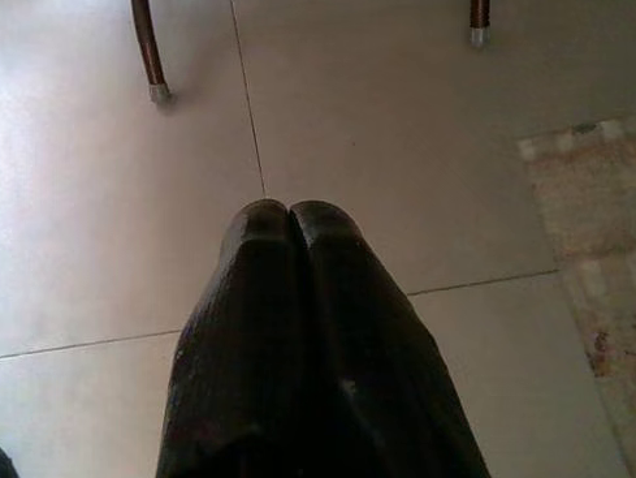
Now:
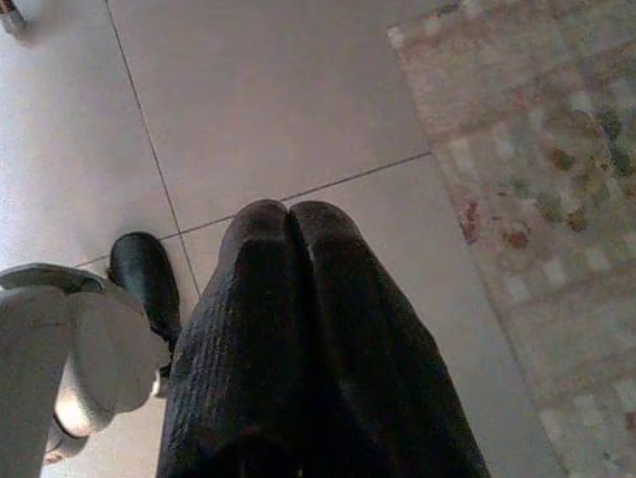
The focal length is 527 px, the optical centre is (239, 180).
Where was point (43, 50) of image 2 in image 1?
[181, 120]
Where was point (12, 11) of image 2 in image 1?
[161, 83]
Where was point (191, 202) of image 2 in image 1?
hidden
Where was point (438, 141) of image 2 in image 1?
[566, 260]
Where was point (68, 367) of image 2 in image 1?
hidden
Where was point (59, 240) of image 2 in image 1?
[167, 302]
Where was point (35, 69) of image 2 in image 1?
[172, 137]
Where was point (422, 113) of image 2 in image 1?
[549, 229]
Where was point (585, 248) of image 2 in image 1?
out of view
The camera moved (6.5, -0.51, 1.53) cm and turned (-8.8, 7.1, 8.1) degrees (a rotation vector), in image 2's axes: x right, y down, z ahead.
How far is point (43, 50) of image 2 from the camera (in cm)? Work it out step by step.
In image 1: (181, 120)
Lens distortion: small
With the camera's turn undone = (181, 120) rotated by (8.8, -7.1, -8.1) degrees = (97, 48)
Parallax in x = 97 - 43 = 54 px
Pixels from centre = 97 - 239 = -142 px
Depth = (focal length · move right - pixels from centre · move ahead) / parallax = (527 · 6.5 - (-142) · 1.53) / 54 = (3425.5 - (-217.26)) / 54 = 3642.76 / 54 = 67.5 cm
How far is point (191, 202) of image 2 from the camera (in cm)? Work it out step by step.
In image 1: hidden, so can't triangulate
Depth ≈ 66.0 cm
